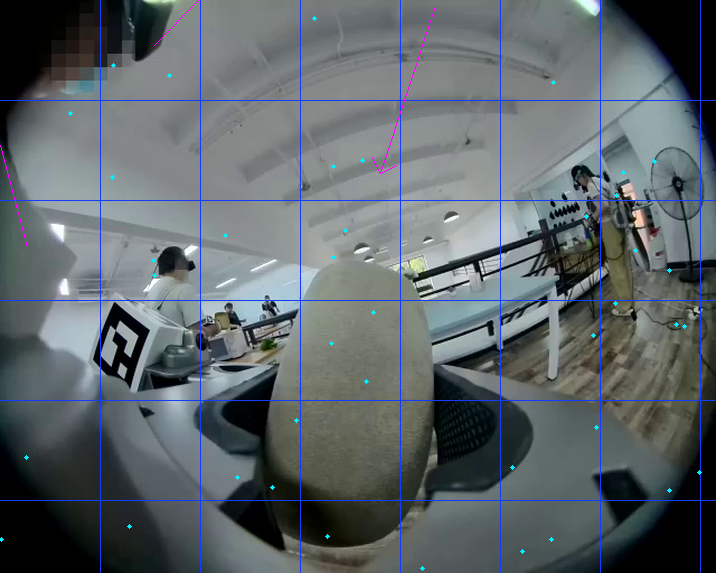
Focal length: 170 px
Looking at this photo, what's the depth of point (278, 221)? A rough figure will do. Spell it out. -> Three hundred seventy-six centimetres
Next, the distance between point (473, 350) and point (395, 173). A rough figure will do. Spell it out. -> Four hundred thirty-four centimetres
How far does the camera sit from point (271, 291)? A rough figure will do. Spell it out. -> Five hundred ninety-five centimetres
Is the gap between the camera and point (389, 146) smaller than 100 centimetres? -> Nope
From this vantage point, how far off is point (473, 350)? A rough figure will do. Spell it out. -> One hundred forty-seven centimetres
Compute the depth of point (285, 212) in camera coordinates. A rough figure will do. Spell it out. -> Four hundred six centimetres
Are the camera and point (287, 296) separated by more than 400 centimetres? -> Yep
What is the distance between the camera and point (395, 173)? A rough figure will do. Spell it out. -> Three hundred ninety-eight centimetres
